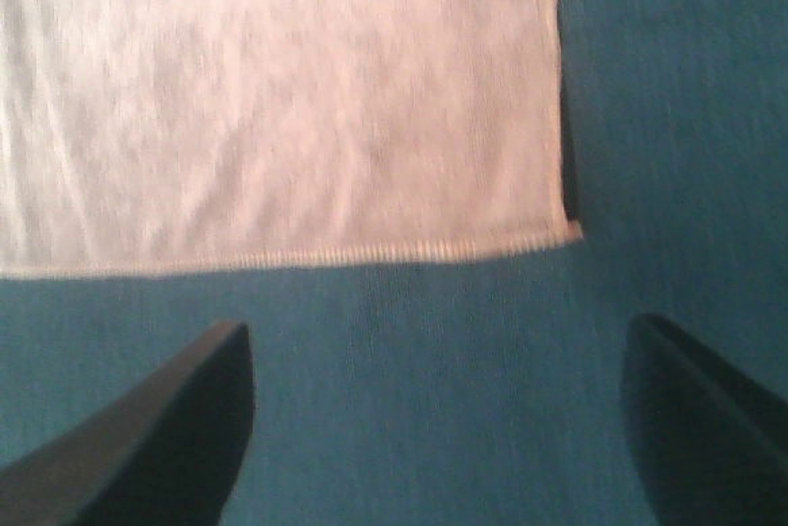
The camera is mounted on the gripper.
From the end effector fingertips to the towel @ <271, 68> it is 7.1 in.
